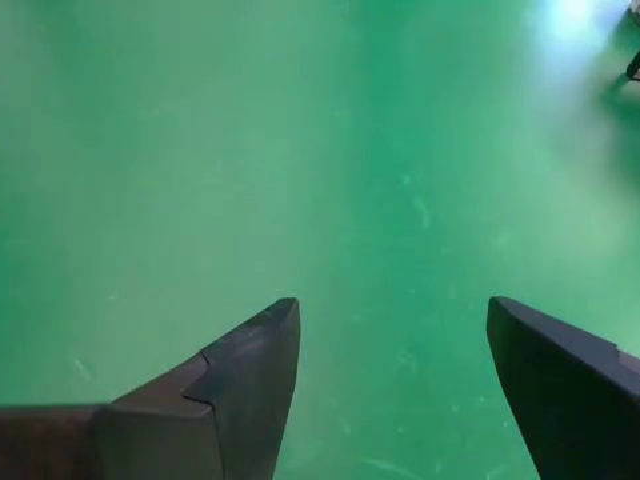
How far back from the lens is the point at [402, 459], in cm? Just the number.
15.9

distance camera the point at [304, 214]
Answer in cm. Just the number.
22.0

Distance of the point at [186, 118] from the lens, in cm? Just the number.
25.0

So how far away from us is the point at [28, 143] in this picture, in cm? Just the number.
22.8

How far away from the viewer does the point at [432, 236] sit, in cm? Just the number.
22.0

